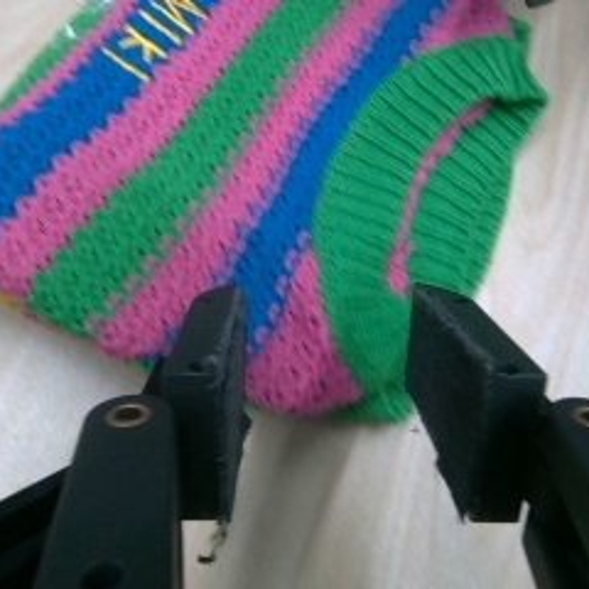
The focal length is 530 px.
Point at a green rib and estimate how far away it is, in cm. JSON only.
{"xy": [89, 273], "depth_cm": 12.0}
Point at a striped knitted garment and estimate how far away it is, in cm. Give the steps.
Location: (261, 143)
Endpoints: (19, 79), (492, 243)
Apparent size = √((492 - 19)² + (243 - 79)²) = 501 px
Real size ≈ 13.3 cm
Distance = focal length × real size / apparent size = 530 × 13.3 / 501 = 14.1 cm
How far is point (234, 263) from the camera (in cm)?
12.7
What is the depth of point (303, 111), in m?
0.15
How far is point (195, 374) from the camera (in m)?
0.07
